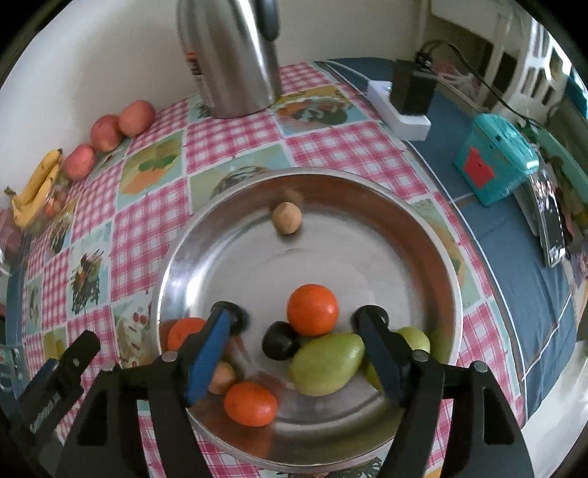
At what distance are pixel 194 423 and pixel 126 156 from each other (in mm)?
396

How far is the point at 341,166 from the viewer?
22.1cm

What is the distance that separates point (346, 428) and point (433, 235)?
16.1 centimetres

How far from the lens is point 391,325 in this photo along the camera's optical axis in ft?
0.522

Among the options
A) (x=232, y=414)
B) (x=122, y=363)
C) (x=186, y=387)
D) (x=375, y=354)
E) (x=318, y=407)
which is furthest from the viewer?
(x=122, y=363)

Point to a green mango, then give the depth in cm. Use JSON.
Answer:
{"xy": [325, 361], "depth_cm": 12.5}

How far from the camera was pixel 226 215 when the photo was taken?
0.609ft

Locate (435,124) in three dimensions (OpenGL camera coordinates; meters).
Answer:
(0.210, 0.190, -0.245)

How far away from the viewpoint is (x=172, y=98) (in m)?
0.323

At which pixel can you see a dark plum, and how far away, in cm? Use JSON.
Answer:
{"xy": [279, 346], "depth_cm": 14.2}

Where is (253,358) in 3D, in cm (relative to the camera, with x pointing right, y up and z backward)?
(-3.1, -8.2, -16.1)

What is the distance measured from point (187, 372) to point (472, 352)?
214 mm

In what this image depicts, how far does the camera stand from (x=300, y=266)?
0.611 feet

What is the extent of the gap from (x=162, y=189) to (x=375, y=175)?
0.247 m

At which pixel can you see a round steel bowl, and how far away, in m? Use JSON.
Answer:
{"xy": [422, 235], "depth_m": 0.154}

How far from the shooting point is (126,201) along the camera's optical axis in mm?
239

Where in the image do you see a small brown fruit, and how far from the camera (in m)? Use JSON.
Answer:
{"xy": [287, 217], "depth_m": 0.181}

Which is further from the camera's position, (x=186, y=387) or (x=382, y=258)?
(x=382, y=258)

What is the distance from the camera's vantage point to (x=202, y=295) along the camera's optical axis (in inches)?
7.12

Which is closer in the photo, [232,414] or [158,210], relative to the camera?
[232,414]

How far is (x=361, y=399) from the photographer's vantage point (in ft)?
0.459
